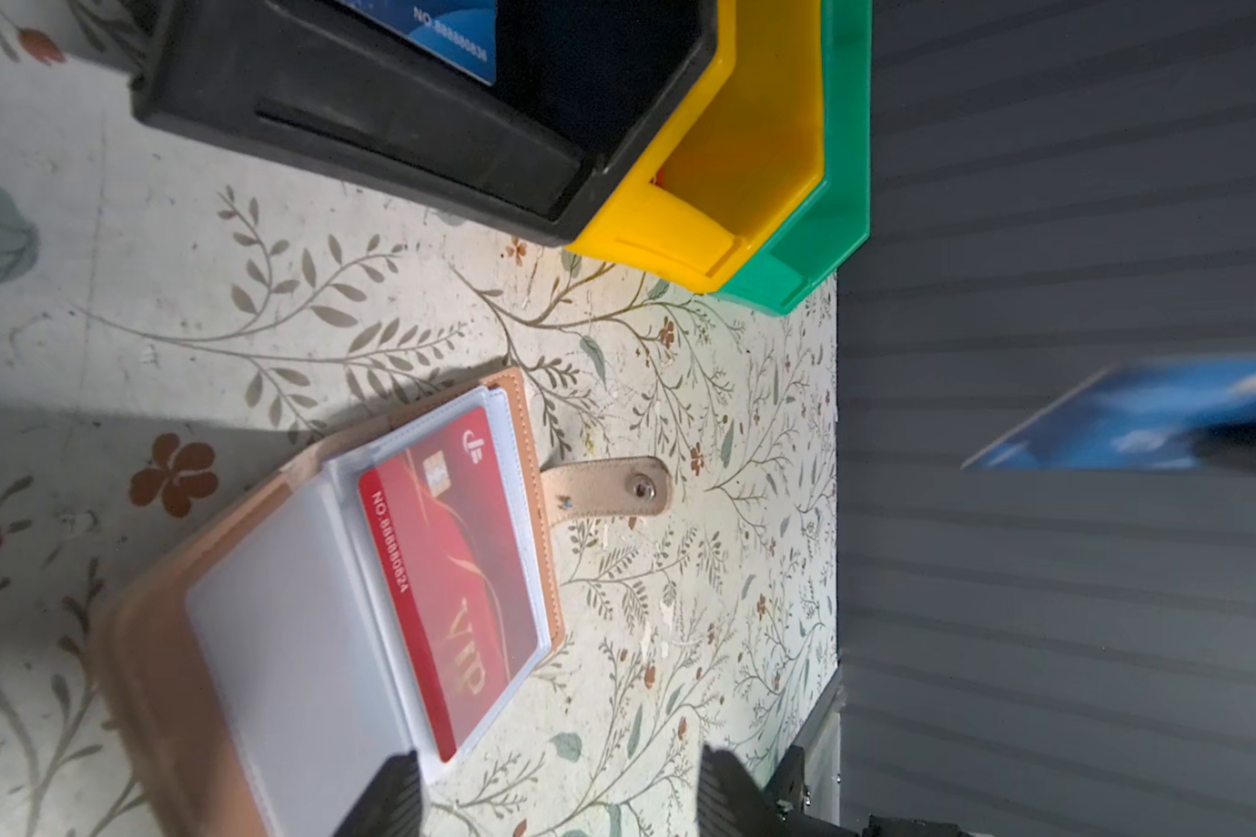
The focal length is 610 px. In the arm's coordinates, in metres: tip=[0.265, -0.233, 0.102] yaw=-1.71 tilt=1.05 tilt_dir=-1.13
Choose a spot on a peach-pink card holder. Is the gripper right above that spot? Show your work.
Peach-pink card holder: at (175, 743)
Going straight down, the gripper lands at: (286, 684)
Error right in the image ~ -0.023 m
Error up in the image ~ -0.004 m
Image right, in the arm's axes = (cos(yaw), sin(yaw)) = (cos(-1.71), sin(-1.71)) = (-0.139, -0.990)
Image up, in the arm's axes = (-sin(yaw), cos(yaw)) = (0.990, -0.139)
Move = error right * image right + error up * image up = -0.023 * (-0.139, -0.990) + (-0.004) * (0.990, -0.139) = (-0.001, 0.023) m
Goal = tip + move = (0.265, -0.233) + (-0.001, 0.023) = (0.264, -0.210) m
Length of the move = sqrt((-0.001)**2 + 0.023**2) = 0.023 m
Lined up (within 0.02 m)? 0.023 >= 0.02, so no
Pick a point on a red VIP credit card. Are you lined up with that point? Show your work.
Red VIP credit card: at (458, 589)
Going straight down, the gripper lands at: (286, 684)
Error right in the image ~ 0.053 m
Error up in the image ~ 0.011 m
Image right, in the arm's axes = (cos(yaw), sin(yaw)) = (cos(-1.71), sin(-1.71)) = (-0.139, -0.990)
Image up, in the arm's axes = (-sin(yaw), cos(yaw)) = (0.990, -0.139)
Move = error right * image right + error up * image up = 0.053 * (-0.139, -0.990) + 0.011 * (0.990, -0.139) = (0.004, -0.054) m
Goal = tip + move = (0.265, -0.233) + (0.004, -0.054) = (0.269, -0.287) m
Length of the move = sqrt(0.004**2 + (-0.054)**2) = 0.054 m
Lined up (within 0.02 m)? 0.054 >= 0.02, so no
